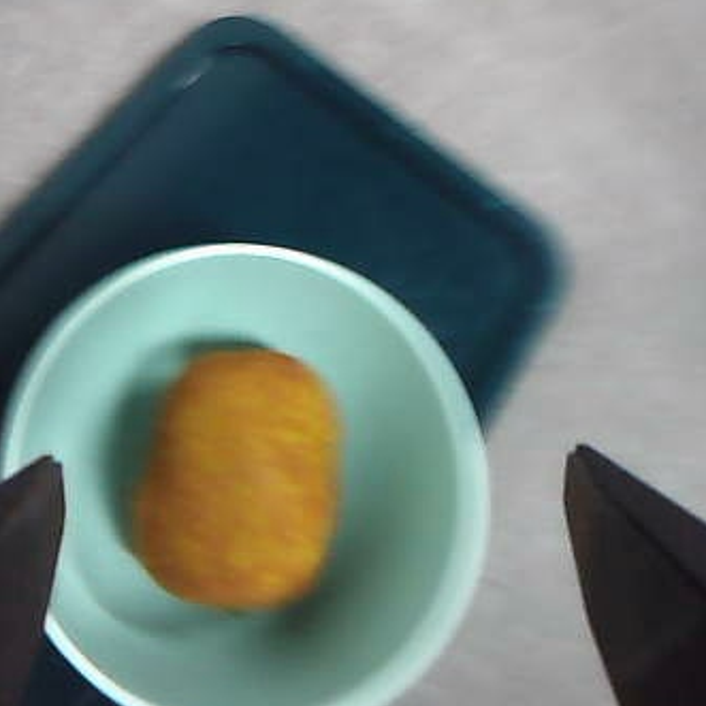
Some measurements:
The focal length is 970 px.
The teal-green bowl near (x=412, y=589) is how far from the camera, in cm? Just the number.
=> 25.8
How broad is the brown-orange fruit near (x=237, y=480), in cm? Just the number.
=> 5.5
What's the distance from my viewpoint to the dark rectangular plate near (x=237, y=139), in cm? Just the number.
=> 34.2
